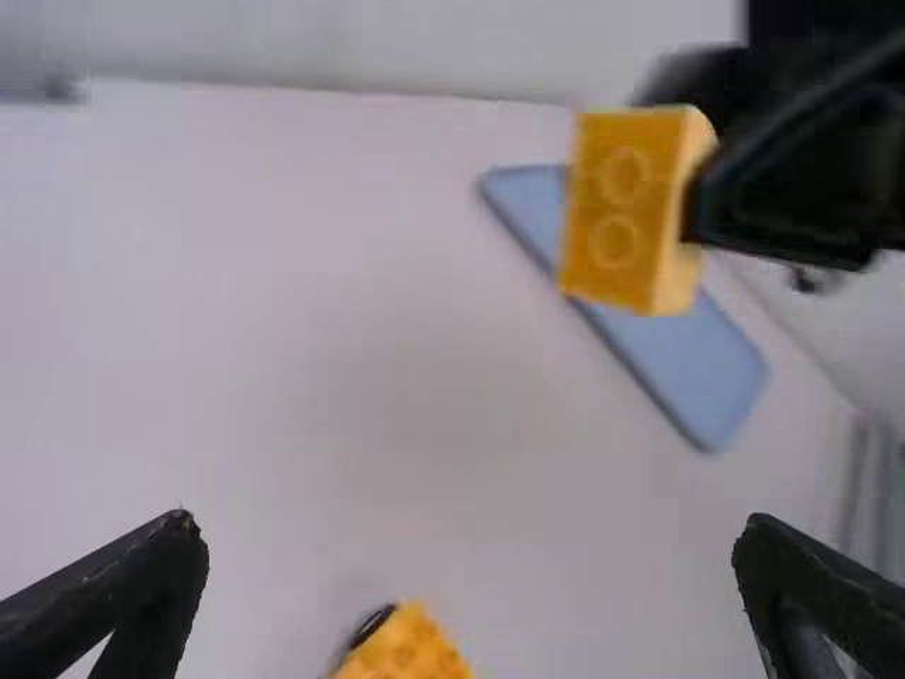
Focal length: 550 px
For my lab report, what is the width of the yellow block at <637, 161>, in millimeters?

I'd say 28 mm.

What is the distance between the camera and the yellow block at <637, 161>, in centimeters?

Around 12.8 cm.

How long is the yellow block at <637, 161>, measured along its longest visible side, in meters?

0.045 m, roughly.

